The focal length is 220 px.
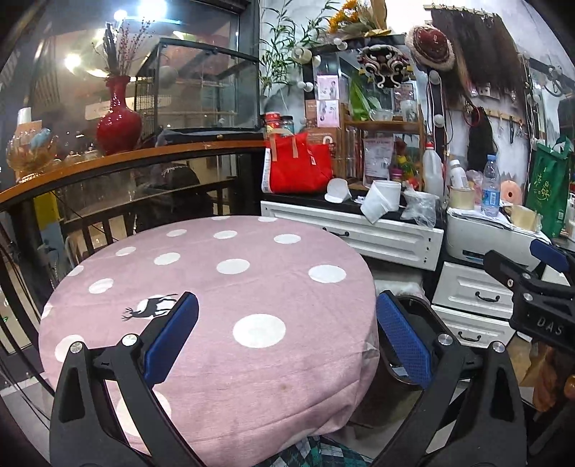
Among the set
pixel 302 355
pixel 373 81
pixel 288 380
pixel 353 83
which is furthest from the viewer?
pixel 373 81

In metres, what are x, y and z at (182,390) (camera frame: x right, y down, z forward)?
(-0.113, 0.169, 0.170)

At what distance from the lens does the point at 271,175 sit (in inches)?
37.86

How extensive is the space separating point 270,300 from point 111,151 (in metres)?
0.90

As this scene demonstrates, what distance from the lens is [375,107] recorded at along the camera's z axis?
98.4 cm

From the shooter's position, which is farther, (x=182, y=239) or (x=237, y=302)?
(x=182, y=239)

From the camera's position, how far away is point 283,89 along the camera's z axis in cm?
121.0

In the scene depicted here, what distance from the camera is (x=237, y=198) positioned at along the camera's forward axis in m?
1.57

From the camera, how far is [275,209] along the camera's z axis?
3.171 feet

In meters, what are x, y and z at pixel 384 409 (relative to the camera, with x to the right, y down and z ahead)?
(0.246, 0.456, 0.389)

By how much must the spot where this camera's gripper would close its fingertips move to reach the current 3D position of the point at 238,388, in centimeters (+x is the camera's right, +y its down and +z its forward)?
(-5.2, 12.8, 5.4)

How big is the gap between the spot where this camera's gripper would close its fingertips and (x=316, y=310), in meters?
0.20

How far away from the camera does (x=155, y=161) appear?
66.3cm

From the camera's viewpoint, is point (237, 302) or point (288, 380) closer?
point (288, 380)

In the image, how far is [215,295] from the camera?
1.134 ft

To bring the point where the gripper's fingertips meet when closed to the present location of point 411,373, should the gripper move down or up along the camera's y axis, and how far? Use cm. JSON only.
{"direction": "down", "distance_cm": 2.3}

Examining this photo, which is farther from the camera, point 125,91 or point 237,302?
point 125,91

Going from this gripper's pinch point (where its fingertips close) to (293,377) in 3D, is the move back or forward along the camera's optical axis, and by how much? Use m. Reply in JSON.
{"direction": "forward", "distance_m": 0.069}

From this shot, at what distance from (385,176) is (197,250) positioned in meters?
0.76

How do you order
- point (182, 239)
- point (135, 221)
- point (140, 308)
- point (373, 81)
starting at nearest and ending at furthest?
1. point (140, 308)
2. point (182, 239)
3. point (373, 81)
4. point (135, 221)

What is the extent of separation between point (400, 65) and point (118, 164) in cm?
114.7

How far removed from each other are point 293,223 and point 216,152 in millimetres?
454

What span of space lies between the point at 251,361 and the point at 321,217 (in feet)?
2.20

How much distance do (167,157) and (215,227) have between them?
313 millimetres

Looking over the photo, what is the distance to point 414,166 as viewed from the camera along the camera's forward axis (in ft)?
2.70

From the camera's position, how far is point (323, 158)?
3.066 ft

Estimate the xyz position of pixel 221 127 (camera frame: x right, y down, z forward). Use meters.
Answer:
(-0.303, -0.473, 0.889)
